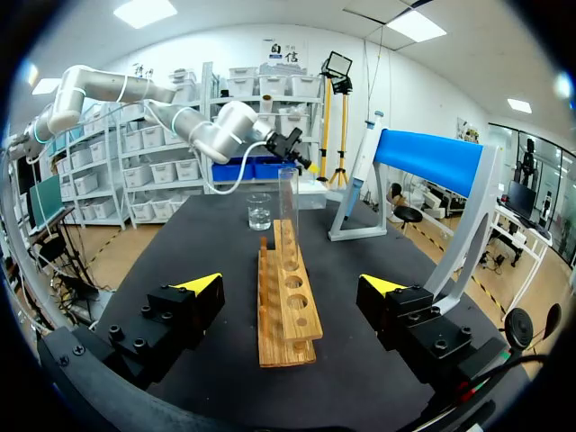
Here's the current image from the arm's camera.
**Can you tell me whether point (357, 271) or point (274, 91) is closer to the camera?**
Point (357, 271)

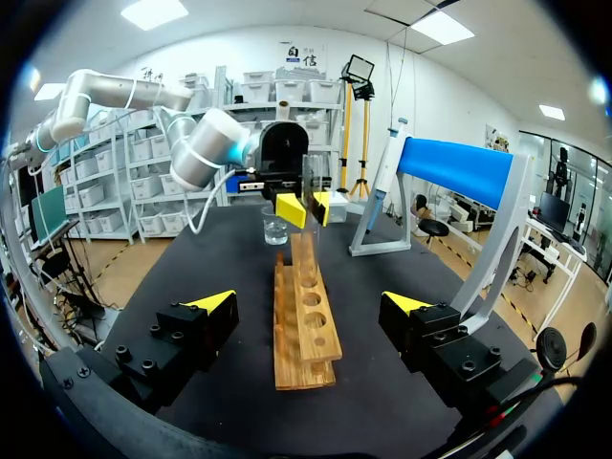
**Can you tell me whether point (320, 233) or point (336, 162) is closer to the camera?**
Point (320, 233)

